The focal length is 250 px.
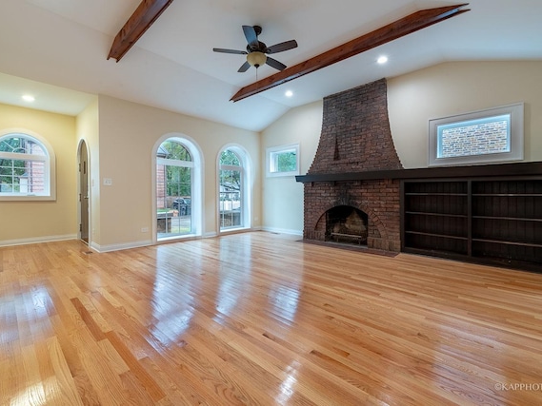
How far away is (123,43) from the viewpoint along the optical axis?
3467 millimetres

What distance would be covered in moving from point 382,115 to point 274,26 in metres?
2.72

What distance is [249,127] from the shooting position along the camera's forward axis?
7094 mm

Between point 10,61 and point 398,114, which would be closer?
point 10,61

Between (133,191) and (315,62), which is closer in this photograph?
(315,62)

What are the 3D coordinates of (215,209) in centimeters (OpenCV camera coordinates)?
(-142, 17, 648)

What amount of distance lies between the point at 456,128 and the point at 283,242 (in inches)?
150

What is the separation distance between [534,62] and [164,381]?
5.74 meters

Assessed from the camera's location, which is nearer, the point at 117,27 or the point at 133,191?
the point at 117,27

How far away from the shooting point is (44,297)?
2.62m

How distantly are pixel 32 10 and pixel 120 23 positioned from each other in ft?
3.16

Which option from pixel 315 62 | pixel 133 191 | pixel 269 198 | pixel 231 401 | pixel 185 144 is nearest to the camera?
pixel 231 401

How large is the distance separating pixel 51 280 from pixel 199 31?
3853mm

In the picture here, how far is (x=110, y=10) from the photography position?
317 centimetres

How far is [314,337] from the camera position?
190 centimetres

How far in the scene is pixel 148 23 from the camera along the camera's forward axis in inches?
119

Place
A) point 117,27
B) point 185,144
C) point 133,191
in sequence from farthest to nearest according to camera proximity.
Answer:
1. point 185,144
2. point 133,191
3. point 117,27

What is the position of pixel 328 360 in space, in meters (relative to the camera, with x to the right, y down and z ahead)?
(0.37, 1.01, 1.63)

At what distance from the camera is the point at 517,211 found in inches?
151

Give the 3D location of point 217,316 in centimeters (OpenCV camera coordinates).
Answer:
(-47, 100, 222)

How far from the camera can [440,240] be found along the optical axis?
14.9 feet

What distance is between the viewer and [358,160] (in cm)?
525

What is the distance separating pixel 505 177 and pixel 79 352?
5190 millimetres
